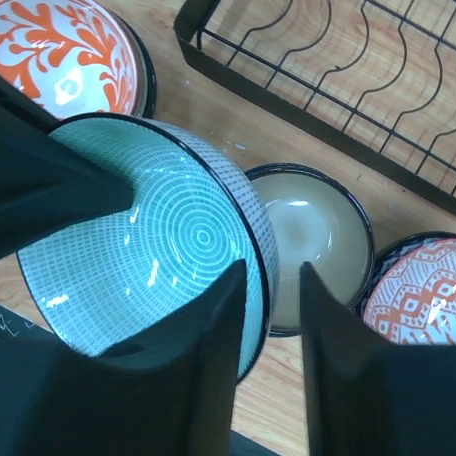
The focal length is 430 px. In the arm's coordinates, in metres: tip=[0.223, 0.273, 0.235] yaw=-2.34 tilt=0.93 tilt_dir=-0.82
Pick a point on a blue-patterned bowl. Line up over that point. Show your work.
Blue-patterned bowl: pixel (120, 268)
Where the gripper would land: (271, 269)
Error right in the image ≈ -0.065 m
Error up in the image ≈ -0.002 m
Image right, in the arm's axes = (cos(yaw), sin(yaw)) = (cos(-2.34), sin(-2.34)) = (-0.696, -0.718)
Image up, in the arm's axes = (-sin(yaw), cos(yaw)) = (0.718, -0.696)
Move = error right * image right + error up * image up = -0.065 * (-0.696, -0.718) + (-0.002) * (0.718, -0.696) = (0.044, 0.048) m
Target = tip + move = (0.223, 0.273) + (0.044, 0.048) = (0.267, 0.321) m
Distance to move = sqrt(0.044^2 + 0.048^2) = 0.065 m
Lined up already (within 0.02 m)? 0.065 >= 0.02, so no
